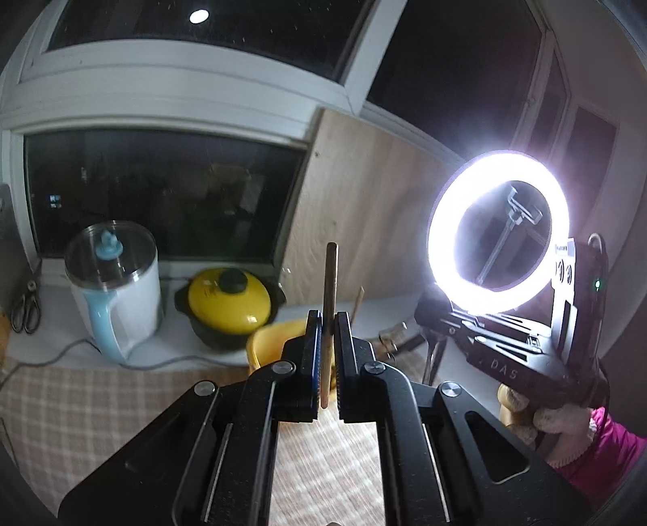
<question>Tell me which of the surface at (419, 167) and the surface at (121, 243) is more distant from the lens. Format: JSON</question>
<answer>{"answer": "surface at (419, 167)"}</answer>
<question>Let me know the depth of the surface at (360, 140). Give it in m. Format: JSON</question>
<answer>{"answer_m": 0.422}</answer>
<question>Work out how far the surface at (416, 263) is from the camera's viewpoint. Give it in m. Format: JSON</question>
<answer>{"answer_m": 0.705}</answer>
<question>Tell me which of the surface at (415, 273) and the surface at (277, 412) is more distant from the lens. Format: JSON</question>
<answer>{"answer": "surface at (415, 273)"}</answer>
